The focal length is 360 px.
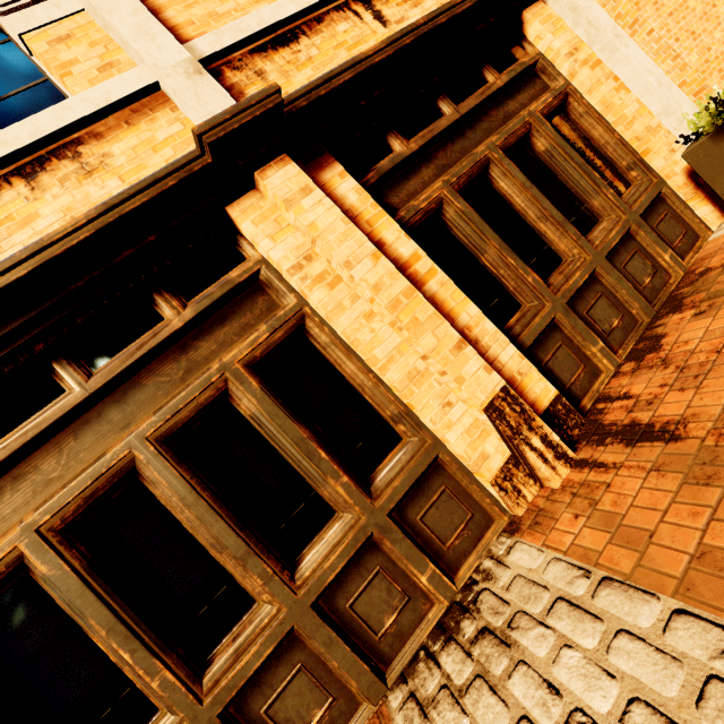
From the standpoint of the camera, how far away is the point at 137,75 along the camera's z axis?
260 cm

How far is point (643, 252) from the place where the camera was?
371cm

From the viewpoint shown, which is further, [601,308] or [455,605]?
[601,308]

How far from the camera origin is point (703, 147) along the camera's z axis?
3.44m

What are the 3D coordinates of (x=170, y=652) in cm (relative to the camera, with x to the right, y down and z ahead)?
(-114, 172, 214)

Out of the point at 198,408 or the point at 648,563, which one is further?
the point at 198,408

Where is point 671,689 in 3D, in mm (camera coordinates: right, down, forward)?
(1082, 1145, 1266)

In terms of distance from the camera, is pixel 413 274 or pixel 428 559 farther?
pixel 413 274

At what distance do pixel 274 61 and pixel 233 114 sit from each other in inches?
41.3

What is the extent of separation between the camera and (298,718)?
2.22 metres

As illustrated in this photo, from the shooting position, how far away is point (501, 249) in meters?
3.25

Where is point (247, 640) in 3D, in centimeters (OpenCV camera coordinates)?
(-71, 172, 224)

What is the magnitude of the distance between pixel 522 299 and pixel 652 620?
248cm

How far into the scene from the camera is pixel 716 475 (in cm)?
178

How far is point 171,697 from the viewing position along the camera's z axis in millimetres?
2062

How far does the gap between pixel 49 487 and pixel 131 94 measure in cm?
270

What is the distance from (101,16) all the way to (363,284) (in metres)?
2.69

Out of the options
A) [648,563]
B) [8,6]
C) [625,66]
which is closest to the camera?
[648,563]

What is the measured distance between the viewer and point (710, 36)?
457 cm

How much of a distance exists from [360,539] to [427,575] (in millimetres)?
540

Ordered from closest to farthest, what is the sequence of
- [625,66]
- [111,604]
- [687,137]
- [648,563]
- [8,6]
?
[648,563], [111,604], [8,6], [687,137], [625,66]

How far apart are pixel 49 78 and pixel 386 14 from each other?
2.88 metres

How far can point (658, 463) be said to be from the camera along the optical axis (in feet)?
6.84
